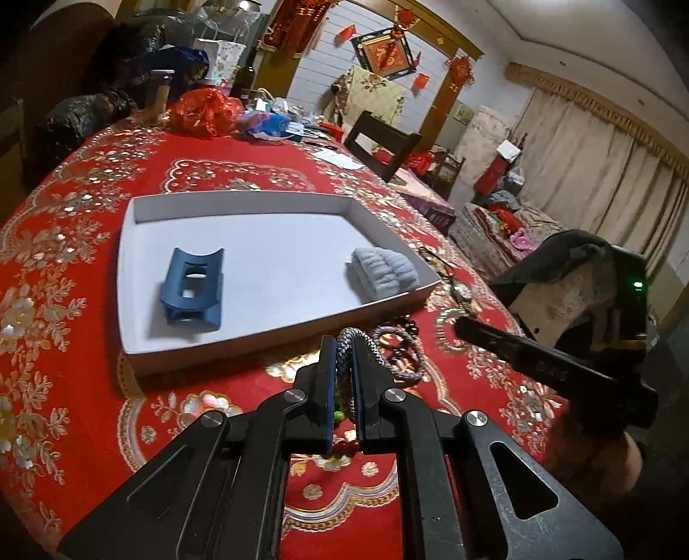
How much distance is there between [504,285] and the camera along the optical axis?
1.06 meters

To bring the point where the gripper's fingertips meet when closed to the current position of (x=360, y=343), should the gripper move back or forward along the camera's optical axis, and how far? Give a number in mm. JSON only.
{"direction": "back", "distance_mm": 19}

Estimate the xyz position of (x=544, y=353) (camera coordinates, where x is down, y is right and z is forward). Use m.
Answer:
(0.041, 0.117, 0.115)

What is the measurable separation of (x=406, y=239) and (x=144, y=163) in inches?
20.27

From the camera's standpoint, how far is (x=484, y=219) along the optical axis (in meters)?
2.48

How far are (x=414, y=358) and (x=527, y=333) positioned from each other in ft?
3.51

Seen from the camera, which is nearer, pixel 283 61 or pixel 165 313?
pixel 165 313

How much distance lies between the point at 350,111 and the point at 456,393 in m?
2.96

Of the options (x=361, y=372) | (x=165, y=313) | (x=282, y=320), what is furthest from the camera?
(x=282, y=320)

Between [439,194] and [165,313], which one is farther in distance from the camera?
[439,194]

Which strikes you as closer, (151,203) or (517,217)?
(151,203)

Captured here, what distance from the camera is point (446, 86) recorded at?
8.413 ft

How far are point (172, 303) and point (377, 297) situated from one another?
197 mm

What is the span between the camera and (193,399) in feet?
0.48

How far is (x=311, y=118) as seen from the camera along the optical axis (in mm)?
1037

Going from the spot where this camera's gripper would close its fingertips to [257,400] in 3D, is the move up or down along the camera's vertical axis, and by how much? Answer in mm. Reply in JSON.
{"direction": "down", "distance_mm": 48}

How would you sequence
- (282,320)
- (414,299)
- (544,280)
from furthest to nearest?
(544,280)
(414,299)
(282,320)

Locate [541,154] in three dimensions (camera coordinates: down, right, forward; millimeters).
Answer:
(-1667, 2596, 2403)

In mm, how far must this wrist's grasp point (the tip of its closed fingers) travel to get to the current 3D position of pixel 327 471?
93

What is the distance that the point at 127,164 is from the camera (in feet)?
1.10

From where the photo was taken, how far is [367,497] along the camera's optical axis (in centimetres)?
13.7

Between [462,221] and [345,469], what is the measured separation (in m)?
2.98

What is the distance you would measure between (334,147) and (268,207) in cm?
62.1

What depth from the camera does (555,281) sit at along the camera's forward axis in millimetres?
862

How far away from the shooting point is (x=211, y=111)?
52.6 cm

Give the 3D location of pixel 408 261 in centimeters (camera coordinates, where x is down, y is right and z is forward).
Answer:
(-2.4, 7.5, 29.0)

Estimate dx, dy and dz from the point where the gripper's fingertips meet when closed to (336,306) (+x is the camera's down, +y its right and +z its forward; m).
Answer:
(-0.011, -0.005, 0.137)
